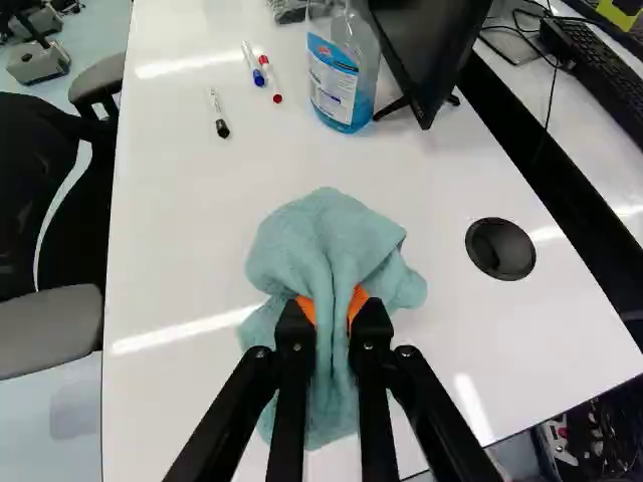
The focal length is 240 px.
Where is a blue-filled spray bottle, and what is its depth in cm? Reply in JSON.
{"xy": [343, 40], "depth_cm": 28.5}
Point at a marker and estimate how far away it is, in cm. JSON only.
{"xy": [277, 97], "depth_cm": 41.5}
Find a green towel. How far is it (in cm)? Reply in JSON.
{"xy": [323, 245], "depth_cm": 16.0}
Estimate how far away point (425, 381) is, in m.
0.107
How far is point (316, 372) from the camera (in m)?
0.134
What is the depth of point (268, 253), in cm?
16.5
